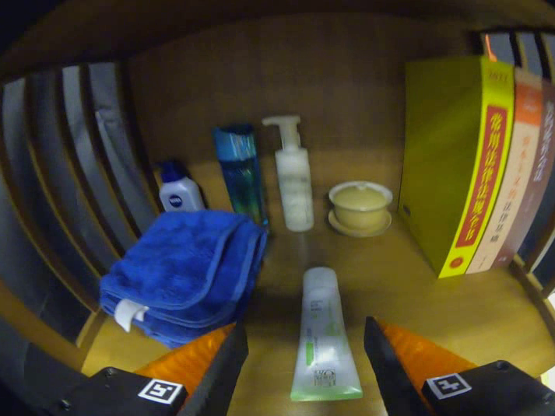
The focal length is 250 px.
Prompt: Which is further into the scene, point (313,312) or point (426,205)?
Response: point (426,205)

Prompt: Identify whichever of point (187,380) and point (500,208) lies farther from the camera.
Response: point (500,208)

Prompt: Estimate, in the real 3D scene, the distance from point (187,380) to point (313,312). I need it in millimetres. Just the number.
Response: 159

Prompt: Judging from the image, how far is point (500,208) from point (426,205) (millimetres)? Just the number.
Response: 101

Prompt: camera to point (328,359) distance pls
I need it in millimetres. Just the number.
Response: 165

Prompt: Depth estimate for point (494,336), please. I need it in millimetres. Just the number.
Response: 152

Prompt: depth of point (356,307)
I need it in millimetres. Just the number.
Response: 239

